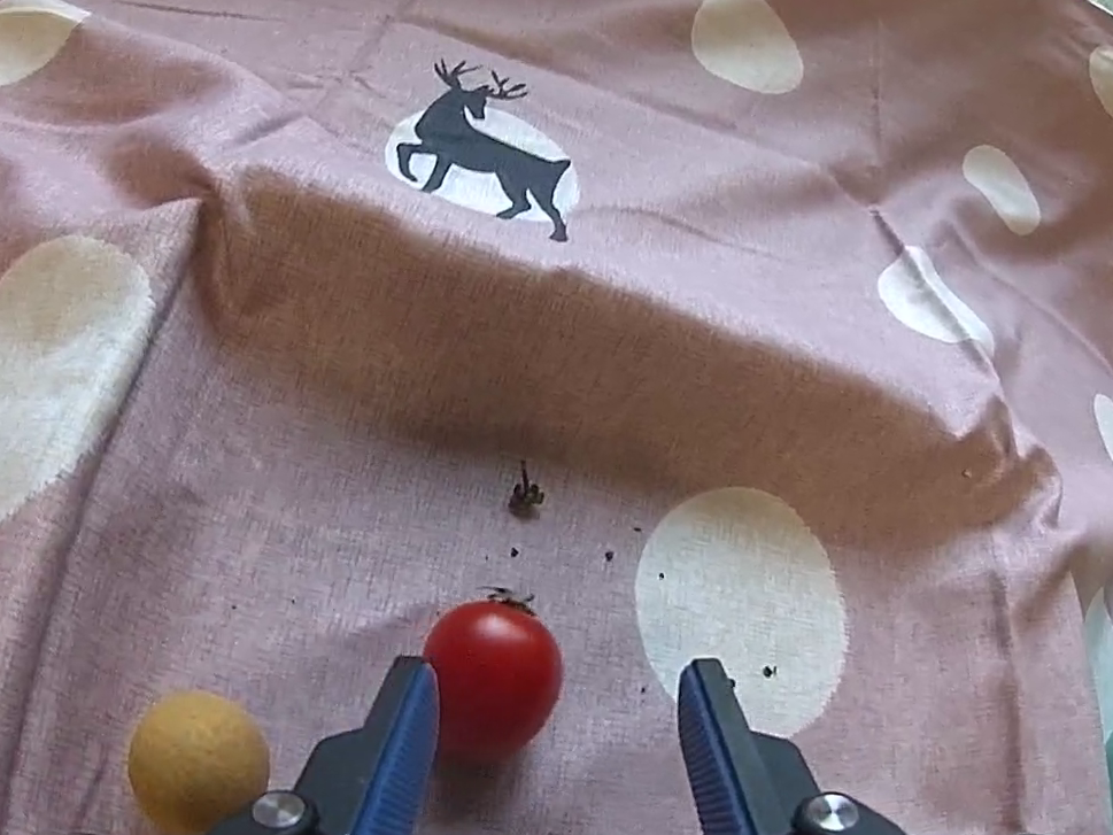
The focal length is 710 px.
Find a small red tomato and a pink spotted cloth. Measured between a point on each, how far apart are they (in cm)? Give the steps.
Small red tomato: at (494, 659), depth ~ 12.4 cm
Pink spotted cloth: at (79, 369), depth ~ 11.0 cm
Gap across the image ~ 9.7 cm
Depth gap = 12.4 - 11.0 = 1.4 cm
Total distance = sqrt(gap across the image**2 + depth gap**2) = sqrt(9.7**2 + 1.4**2) = 9.8 cm
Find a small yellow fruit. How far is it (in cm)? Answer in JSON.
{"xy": [194, 752], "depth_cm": 9.9}
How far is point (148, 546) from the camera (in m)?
0.121
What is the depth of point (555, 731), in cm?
14.6
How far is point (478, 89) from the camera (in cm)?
23.5
